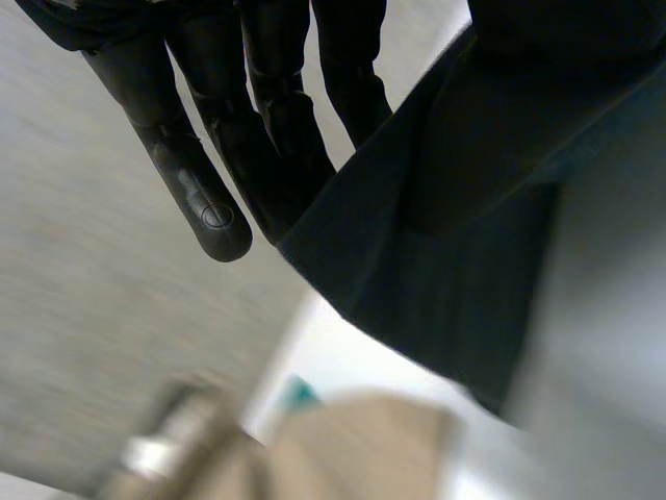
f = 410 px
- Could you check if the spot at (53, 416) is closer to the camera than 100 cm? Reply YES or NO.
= YES
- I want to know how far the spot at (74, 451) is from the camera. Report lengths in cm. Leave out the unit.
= 59.3
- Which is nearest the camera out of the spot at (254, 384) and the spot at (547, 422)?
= spot at (547, 422)
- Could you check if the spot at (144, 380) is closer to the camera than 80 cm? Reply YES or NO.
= YES
